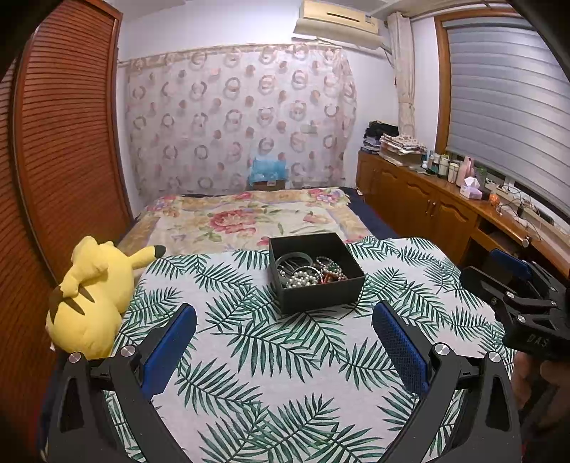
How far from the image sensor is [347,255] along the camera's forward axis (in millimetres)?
361

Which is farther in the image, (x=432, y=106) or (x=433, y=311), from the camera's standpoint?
(x=432, y=106)

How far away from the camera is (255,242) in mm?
994

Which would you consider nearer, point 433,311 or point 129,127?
point 433,311

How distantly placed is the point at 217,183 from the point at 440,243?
1.992m

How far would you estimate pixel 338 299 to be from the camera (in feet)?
1.058

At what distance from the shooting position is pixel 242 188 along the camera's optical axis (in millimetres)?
2127

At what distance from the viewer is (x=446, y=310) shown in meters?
0.305

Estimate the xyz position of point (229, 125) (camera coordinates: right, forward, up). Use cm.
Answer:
(-50.9, 178.7, 108.5)

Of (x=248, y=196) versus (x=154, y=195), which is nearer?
(x=248, y=196)

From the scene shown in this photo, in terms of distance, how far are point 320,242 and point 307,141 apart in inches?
73.88

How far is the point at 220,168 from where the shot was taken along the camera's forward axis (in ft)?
6.470

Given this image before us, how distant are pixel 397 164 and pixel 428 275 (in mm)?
1548

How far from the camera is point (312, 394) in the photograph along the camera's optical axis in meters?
0.213

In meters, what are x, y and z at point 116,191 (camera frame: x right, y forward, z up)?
(-0.963, 0.957, 0.294)

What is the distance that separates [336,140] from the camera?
78.89 inches

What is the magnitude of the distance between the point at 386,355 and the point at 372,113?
2387 millimetres

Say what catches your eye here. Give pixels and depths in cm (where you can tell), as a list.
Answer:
- circle-patterned curtain [238,120]: 177.9 cm
- yellow plush toy [89,295]
- black box [315,272]: 35.2 cm
- floral blanket [249,217]: 121.7 cm
- wooden cabinet [427,199]: 130.0 cm
- palm-leaf cloth [285,356]: 25.9 cm
